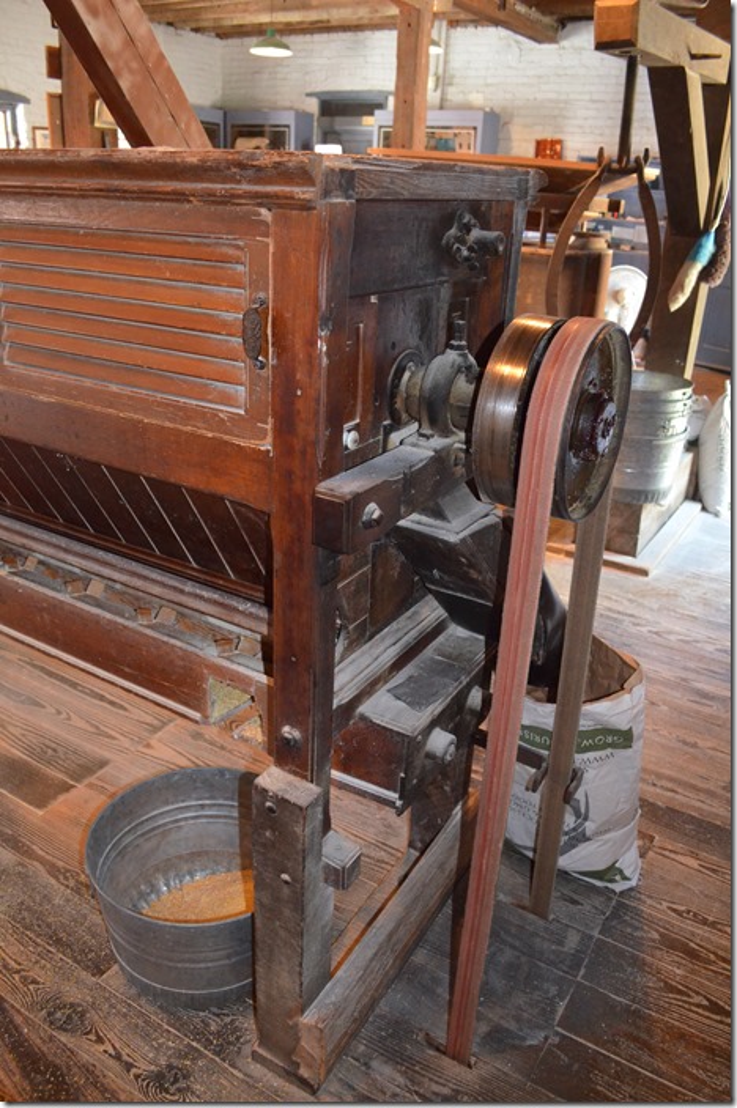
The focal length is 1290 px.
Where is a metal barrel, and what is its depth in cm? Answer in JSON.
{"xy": [158, 866], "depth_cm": 253.4}
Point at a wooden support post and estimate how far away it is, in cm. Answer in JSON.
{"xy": [299, 479], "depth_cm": 180.8}
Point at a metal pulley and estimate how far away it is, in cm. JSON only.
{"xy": [507, 406], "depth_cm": 184.6}
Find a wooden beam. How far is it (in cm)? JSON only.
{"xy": [685, 200], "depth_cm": 433.9}
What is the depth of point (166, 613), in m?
2.228
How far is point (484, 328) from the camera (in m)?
2.256
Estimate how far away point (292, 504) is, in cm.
182.3
